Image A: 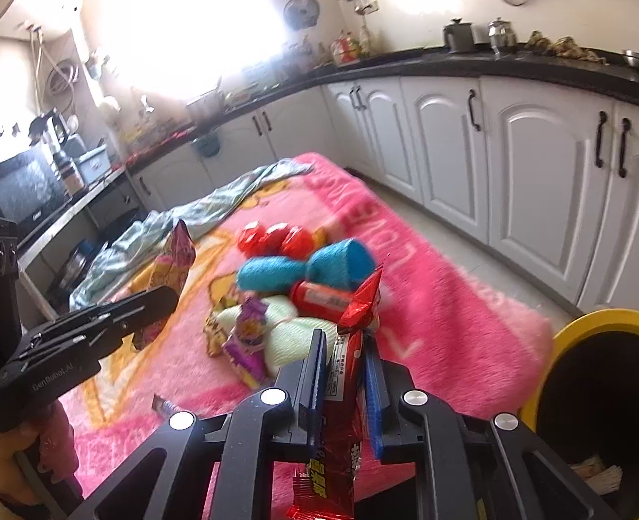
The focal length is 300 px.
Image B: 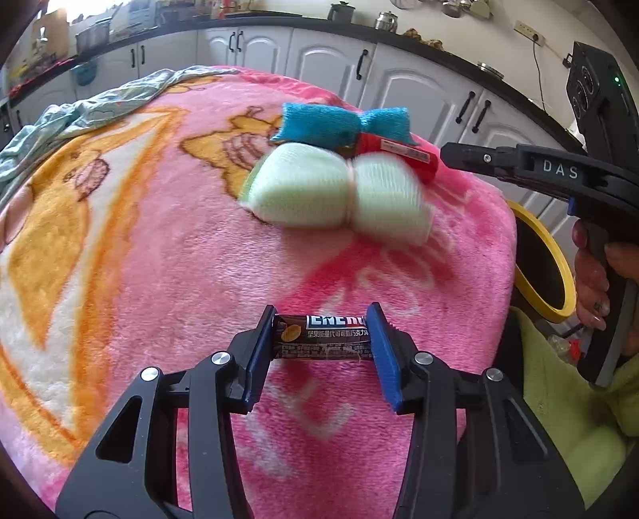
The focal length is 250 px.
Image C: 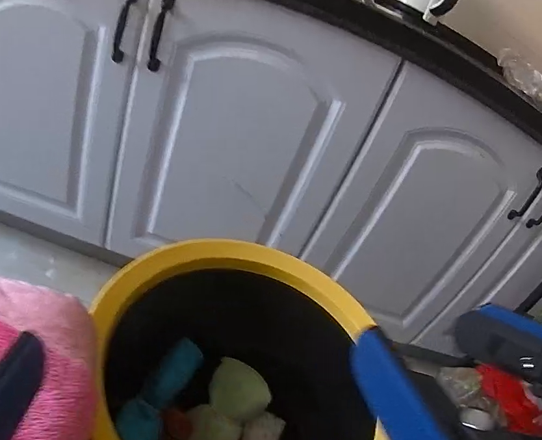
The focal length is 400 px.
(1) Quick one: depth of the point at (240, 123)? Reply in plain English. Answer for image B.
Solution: Close to 260 millimetres.
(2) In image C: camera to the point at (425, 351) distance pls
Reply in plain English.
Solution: 993 millimetres from the camera.
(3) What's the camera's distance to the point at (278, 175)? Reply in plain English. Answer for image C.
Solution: 699 millimetres from the camera.
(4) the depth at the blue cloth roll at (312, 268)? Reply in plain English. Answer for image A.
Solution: I'd estimate 332 millimetres.
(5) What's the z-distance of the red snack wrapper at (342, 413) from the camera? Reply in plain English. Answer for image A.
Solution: Maybe 97 millimetres.
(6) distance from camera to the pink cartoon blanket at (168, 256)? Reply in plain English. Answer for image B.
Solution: It's roughly 136 millimetres from the lens.
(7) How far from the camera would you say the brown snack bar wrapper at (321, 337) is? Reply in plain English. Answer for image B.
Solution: That's 110 millimetres.
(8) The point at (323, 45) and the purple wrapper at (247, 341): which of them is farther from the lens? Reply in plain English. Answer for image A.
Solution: The more distant is the point at (323, 45).
